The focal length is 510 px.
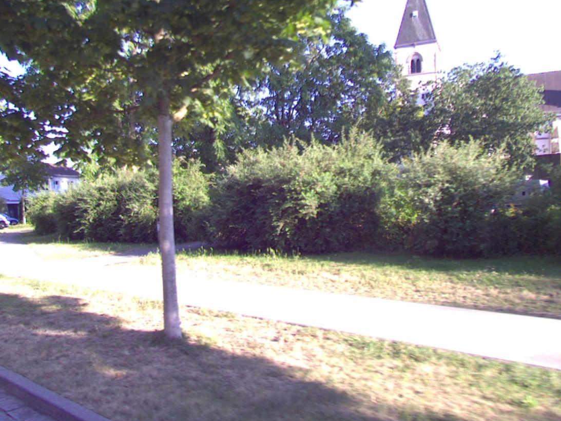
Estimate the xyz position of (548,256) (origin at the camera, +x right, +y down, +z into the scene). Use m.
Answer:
(4.86, 0.82, 9.57)

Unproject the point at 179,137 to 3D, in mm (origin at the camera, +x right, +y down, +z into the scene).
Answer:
(-1079, -754, 5407)

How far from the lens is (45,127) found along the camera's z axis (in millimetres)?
5627

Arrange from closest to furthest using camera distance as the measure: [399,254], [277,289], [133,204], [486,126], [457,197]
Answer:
1. [277,289]
2. [457,197]
3. [399,254]
4. [133,204]
5. [486,126]

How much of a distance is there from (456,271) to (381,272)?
1.23 m

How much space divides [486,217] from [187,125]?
6.70 meters

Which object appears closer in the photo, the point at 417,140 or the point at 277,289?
the point at 277,289

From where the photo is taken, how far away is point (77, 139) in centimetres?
544

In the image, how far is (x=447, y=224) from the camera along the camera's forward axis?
942 cm

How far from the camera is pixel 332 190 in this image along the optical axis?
11026 millimetres

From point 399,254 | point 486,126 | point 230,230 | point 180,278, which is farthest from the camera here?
point 486,126

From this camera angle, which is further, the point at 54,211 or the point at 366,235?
the point at 54,211

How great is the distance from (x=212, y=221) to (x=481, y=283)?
7.53 meters

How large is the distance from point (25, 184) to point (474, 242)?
40.7 metres

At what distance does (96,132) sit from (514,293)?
19.2 ft

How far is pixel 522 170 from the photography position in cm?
927

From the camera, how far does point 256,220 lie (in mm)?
11742

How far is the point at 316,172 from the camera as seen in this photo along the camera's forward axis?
437 inches

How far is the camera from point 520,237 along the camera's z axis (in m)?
9.84

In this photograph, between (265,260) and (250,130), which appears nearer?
(265,260)

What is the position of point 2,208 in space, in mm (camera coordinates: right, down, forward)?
(-31721, -191, 57027)

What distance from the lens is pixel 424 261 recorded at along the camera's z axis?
10095 millimetres

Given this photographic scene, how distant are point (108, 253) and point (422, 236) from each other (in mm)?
9046
